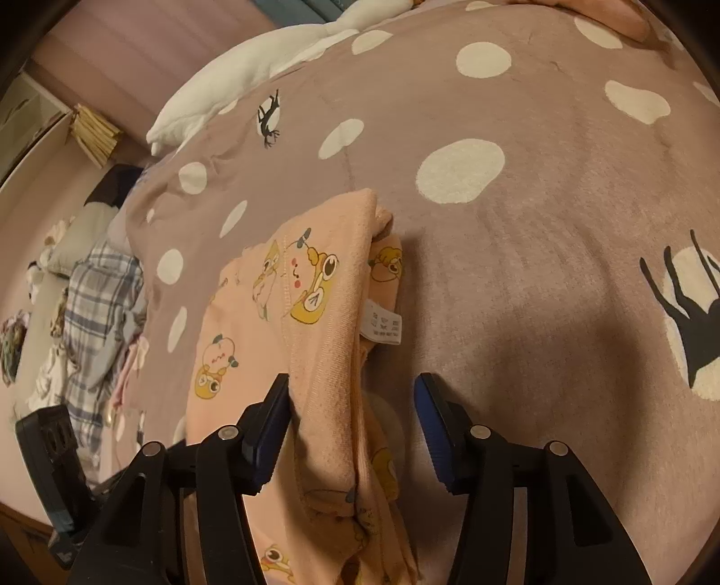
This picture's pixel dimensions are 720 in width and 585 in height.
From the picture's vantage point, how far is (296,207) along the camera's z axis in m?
0.271

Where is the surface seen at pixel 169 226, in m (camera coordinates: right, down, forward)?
(-0.385, -0.168, 0.452)

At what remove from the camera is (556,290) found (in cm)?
9.9

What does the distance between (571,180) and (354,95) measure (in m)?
0.292

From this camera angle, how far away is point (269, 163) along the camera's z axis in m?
0.361

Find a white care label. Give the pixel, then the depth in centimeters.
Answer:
[383,326], 12.0 centimeters

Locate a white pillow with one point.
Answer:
(234, 81)

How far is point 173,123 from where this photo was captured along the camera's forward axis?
42.3 cm

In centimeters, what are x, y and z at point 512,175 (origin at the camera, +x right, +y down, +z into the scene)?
(9.3, -8.1, 13.6)

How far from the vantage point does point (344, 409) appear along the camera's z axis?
3.50 inches

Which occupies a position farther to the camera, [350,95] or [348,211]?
[350,95]

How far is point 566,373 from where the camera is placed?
3.29 inches

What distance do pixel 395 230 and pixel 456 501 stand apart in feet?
0.503

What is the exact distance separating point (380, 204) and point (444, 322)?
10.9 centimetres

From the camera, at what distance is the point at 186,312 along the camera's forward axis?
0.338 meters

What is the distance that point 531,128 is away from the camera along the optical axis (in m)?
0.138

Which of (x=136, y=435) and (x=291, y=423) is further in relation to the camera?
(x=136, y=435)

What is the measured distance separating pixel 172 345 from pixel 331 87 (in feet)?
1.389

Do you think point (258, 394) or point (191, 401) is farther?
point (191, 401)
